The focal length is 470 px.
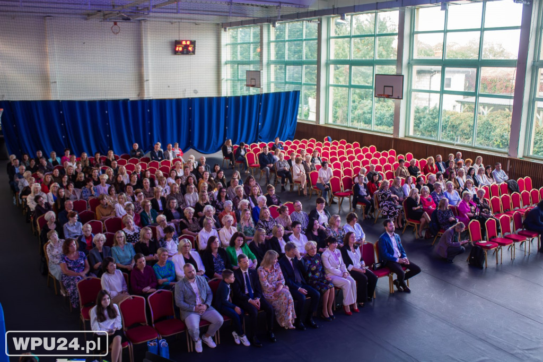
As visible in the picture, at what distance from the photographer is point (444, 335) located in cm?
588

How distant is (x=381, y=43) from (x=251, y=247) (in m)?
11.4

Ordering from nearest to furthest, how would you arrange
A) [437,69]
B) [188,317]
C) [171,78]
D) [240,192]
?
1. [188,317]
2. [240,192]
3. [437,69]
4. [171,78]

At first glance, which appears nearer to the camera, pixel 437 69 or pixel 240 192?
pixel 240 192

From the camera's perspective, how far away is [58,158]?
555 inches

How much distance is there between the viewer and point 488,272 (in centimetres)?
783

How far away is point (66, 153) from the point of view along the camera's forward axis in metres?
12.4

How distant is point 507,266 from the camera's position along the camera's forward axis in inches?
319

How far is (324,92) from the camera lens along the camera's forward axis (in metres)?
18.5

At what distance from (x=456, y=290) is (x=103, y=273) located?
5.06 metres

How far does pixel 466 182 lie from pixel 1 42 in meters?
16.4

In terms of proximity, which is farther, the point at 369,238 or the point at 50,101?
the point at 50,101

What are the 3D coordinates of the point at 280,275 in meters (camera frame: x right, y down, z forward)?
(0.11, 1.20, 6.05)

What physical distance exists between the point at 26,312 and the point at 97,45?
50.5 feet

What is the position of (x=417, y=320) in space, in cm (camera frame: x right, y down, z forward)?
(191, 183, 624)

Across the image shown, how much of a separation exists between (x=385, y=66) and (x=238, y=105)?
5.24 meters

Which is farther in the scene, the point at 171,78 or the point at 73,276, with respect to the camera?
the point at 171,78

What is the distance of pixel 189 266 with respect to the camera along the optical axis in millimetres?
5547

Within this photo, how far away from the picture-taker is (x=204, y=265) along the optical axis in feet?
21.0

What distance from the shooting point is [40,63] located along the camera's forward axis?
18.2 meters

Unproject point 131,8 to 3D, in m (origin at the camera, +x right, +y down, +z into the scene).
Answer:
(-5.19, -6.37, 17.56)

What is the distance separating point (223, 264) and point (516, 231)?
6512mm

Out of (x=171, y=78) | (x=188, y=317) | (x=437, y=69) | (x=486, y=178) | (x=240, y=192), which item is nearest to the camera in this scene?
(x=188, y=317)
